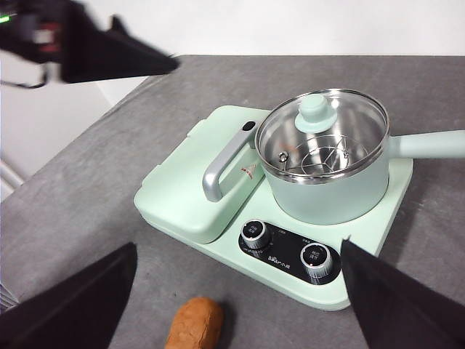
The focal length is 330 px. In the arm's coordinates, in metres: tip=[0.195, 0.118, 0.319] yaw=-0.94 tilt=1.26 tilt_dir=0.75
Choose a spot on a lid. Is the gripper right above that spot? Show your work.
Lid: pixel (321, 134)
Where the gripper would land: below the picture
Offset right in the picture ≈ 0.053 m
Offset up in the picture ≈ 0.244 m
Picture right, in the arm's axes = (cos(yaw), sin(yaw)) = (cos(-0.94), sin(-0.94)) = (0.590, -0.808)
Picture up, in the arm's axes = (-sin(yaw), cos(yaw)) = (0.808, 0.590)
Move = offset right × picture right + offset up × picture up = 0.053 × (0.590, -0.808) + 0.244 × (0.808, 0.590) = (0.228, 0.101) m
Goal = tip + move = (0.195, 0.118) + (0.228, 0.101) = (0.423, 0.219) m
Length of the move = √(0.228² + 0.101²) = 0.249 m
Lined up (within 0.02 m)? 0.249 ≥ 0.02, so no
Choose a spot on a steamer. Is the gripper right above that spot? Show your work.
Steamer: pixel (330, 190)
Where the gripper would land: below the picture
Offset right in the picture ≈ 0.046 m
Offset up in the picture ≈ 0.185 m
Picture right, in the arm's axes = (cos(yaw), sin(yaw)) = (cos(-0.94), sin(-0.94)) = (0.590, -0.808)
Picture up, in the arm's axes = (-sin(yaw), cos(yaw)) = (0.808, 0.590)
Move = offset right × picture right + offset up × picture up = 0.046 × (0.590, -0.808) + 0.185 × (0.808, 0.590) = (0.177, 0.072) m
Goal = tip + move = (0.195, 0.118) + (0.177, 0.072) = (0.372, 0.190) m
Length of the move = √(0.177² + 0.072²) = 0.191 m
Lined up (within 0.02 m)? 0.191 ≥ 0.02, so no
